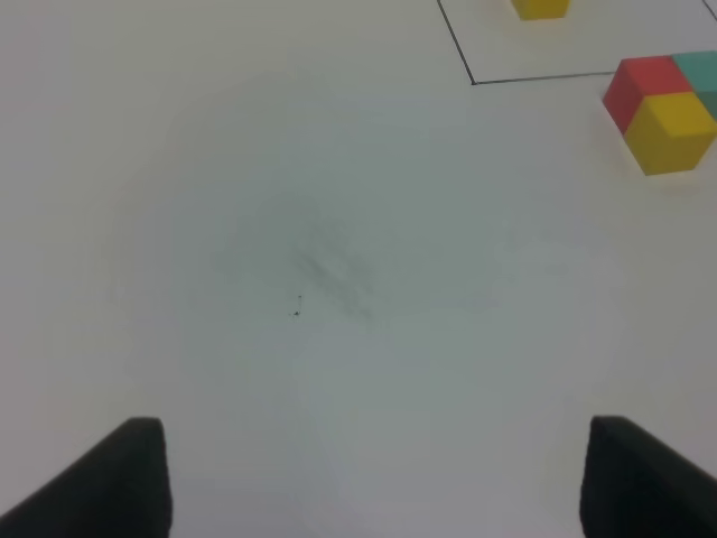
1. Give the end-effector-frame move to the red block at pixel [655, 75], all three parts. Measure in millimeters. No need to be exact. Positive means right and down and forward.
204, -14, 395
2. What is the fingertip distance to the yellow block at pixel [670, 133]? Measure in millimeters. No need to be exact.
403
